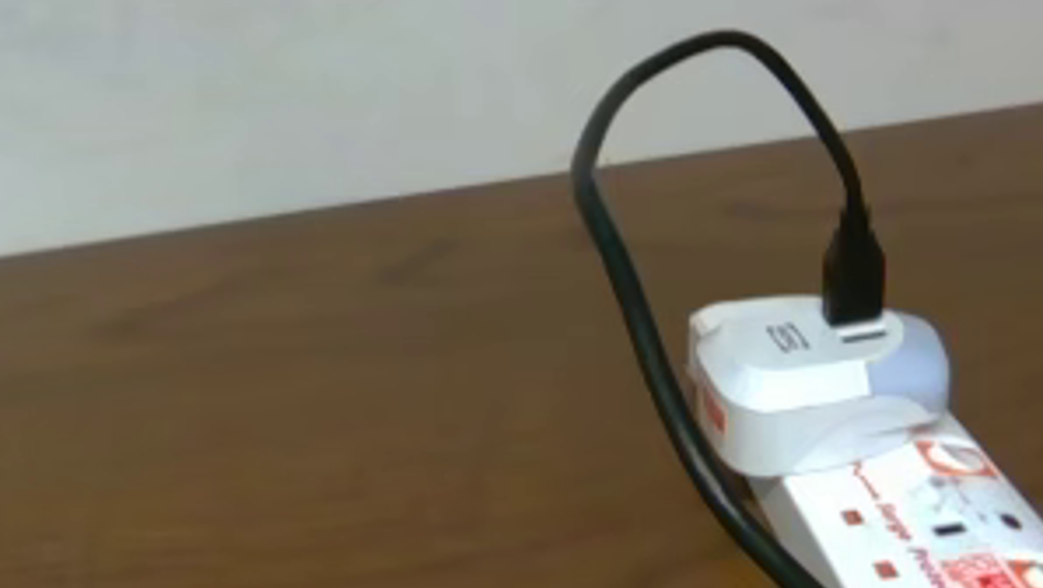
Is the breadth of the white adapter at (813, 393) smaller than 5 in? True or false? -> true
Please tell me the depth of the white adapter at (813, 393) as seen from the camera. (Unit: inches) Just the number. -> 13
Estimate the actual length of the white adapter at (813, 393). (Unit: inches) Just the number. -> 3
